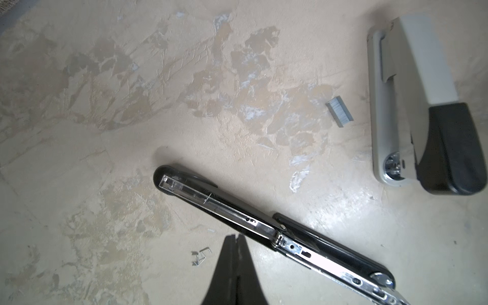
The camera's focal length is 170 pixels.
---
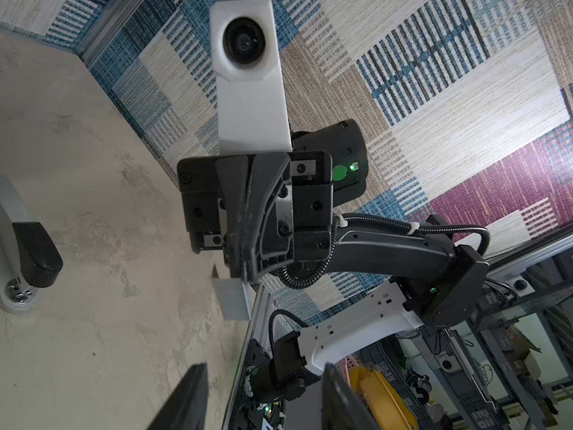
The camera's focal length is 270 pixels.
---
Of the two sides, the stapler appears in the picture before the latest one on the right.
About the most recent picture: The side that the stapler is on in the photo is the left.
